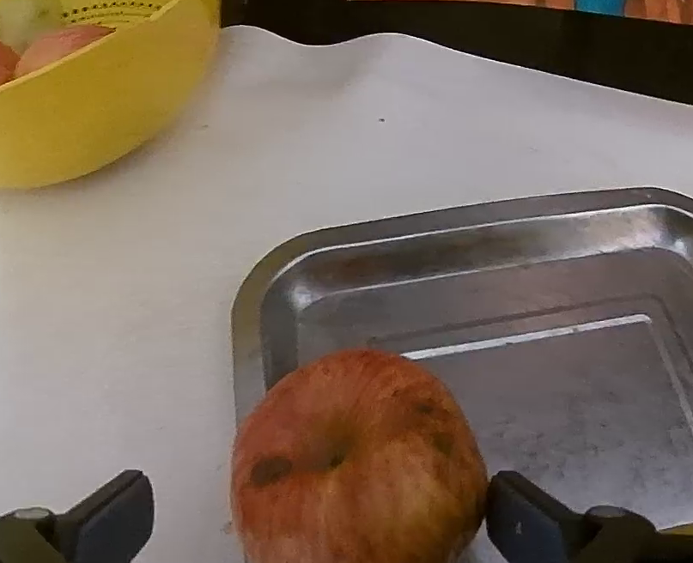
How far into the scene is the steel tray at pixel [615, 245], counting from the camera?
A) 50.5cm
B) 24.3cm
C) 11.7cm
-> B
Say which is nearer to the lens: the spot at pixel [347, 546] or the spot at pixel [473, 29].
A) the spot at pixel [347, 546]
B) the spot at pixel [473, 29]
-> A
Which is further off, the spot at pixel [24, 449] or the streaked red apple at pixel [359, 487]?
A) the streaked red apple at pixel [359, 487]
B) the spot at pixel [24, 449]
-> B
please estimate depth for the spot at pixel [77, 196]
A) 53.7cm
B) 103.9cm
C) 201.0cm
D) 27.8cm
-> D
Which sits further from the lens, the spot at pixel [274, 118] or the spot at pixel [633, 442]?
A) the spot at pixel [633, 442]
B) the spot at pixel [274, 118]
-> B
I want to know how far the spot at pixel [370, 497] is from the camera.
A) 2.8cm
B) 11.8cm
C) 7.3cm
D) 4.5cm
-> B
